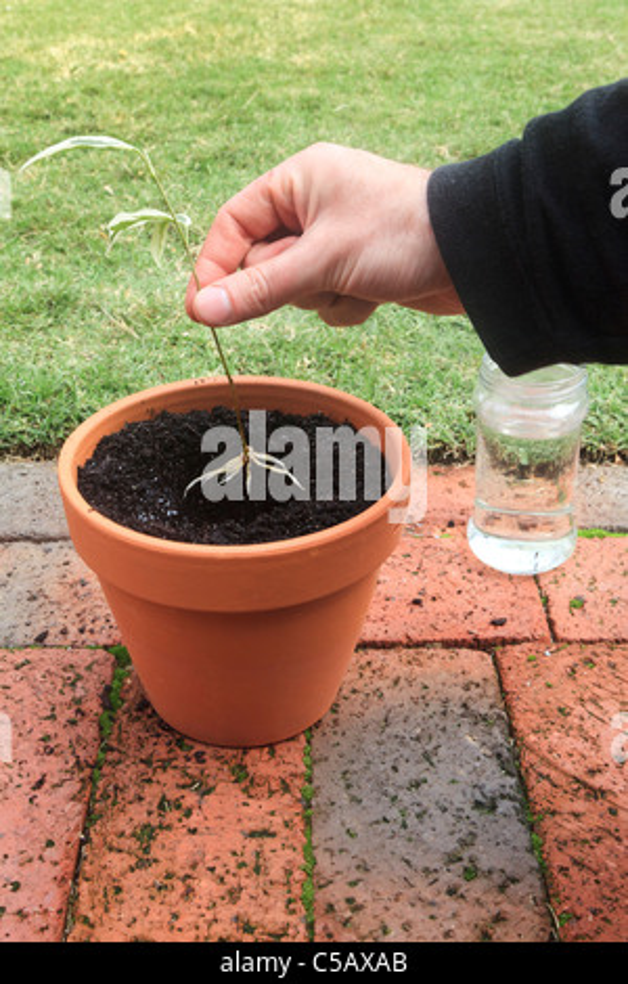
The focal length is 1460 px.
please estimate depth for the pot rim 69.9 centimeters.
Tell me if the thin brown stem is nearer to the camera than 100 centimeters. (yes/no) Yes.
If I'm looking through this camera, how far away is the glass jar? 100.0 centimeters.
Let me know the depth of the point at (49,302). 123.8 centimeters.
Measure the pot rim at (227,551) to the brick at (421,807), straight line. 18.1 centimeters.
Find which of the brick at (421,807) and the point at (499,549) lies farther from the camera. The point at (499,549).
